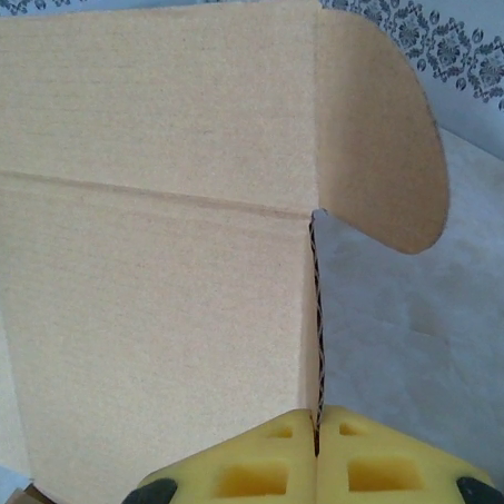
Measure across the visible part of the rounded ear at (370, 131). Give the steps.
Real span: about 2.6 cm
Edge pixels: (316, 133), (438, 129)
Span in the image = sqrt((438 - 316)^2 + (133 - 129)^2) = 122 px
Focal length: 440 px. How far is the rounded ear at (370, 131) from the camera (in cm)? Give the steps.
Distance = focal length * real span / span in the image = 440 * 2.6 / 122 = 9.4 cm
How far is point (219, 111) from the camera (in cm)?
10.6
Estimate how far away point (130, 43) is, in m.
0.109
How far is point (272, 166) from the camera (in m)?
0.105
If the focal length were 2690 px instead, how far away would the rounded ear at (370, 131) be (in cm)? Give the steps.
Distance = focal length * real span / span in the image = 2690 * 2.6 / 122 = 57.3 cm
